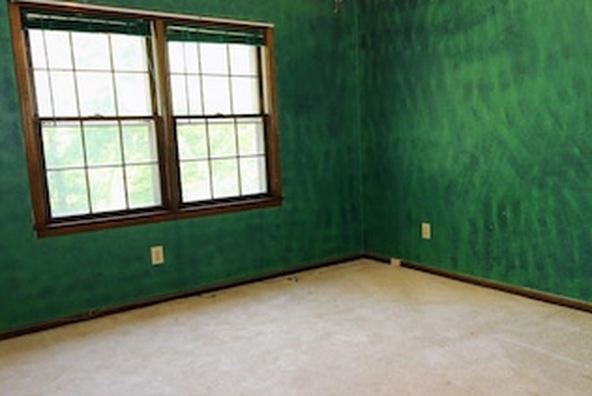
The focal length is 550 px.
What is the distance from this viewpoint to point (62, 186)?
4.02m

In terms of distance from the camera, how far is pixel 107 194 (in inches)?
164

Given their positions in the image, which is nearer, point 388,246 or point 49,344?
point 49,344

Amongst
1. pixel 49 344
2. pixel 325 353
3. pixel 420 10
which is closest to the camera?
pixel 325 353

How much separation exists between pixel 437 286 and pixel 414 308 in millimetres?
578

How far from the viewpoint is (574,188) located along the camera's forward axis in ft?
11.1

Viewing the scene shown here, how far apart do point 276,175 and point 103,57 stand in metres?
1.53

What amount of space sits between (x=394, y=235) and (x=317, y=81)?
152 centimetres

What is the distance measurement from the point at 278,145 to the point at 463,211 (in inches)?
64.2

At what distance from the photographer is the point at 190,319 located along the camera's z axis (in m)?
3.85

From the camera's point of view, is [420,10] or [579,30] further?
[420,10]

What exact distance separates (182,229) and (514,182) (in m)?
2.49

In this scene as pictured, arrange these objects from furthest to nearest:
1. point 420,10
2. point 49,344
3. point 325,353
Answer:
point 420,10, point 49,344, point 325,353

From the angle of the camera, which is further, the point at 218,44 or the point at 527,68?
the point at 218,44

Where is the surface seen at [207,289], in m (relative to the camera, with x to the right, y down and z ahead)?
(-0.66, 0.71, 4.46)

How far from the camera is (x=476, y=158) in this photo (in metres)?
4.07

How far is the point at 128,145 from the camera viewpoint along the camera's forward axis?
4197 millimetres

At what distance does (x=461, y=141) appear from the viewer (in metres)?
4.18

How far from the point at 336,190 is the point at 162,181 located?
5.06 ft

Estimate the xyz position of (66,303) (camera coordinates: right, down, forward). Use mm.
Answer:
(-1490, 704, 4003)

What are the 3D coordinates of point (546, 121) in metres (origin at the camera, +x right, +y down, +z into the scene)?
(1.68, -0.52, 3.51)

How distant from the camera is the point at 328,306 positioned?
388 centimetres

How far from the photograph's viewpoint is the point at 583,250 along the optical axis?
337 cm
